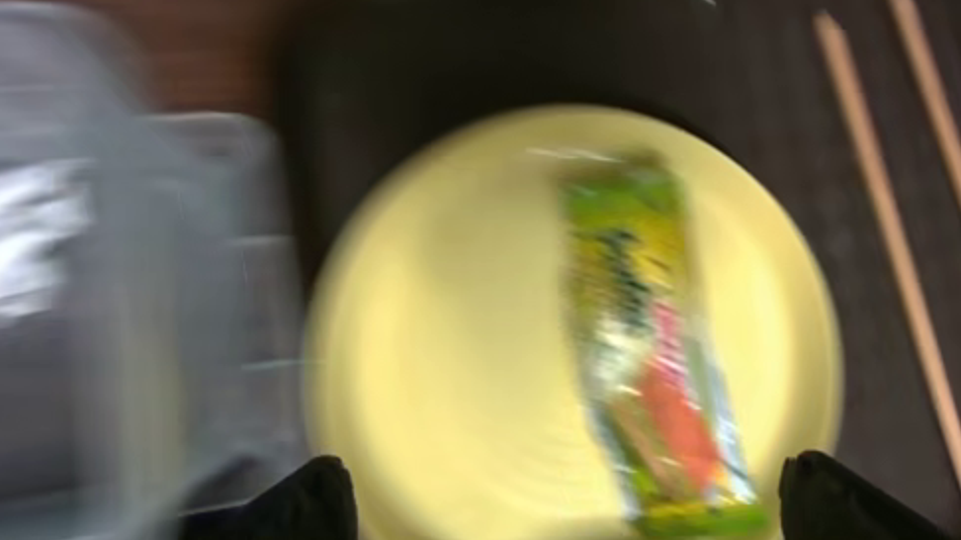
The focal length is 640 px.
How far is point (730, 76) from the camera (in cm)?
25.8
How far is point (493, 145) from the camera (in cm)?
23.2
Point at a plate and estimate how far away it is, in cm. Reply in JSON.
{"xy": [445, 406], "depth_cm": 23.4}
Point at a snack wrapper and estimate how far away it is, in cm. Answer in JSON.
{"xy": [651, 380], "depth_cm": 23.3}
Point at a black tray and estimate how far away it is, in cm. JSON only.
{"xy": [643, 14], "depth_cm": 25.7}
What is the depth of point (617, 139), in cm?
23.9
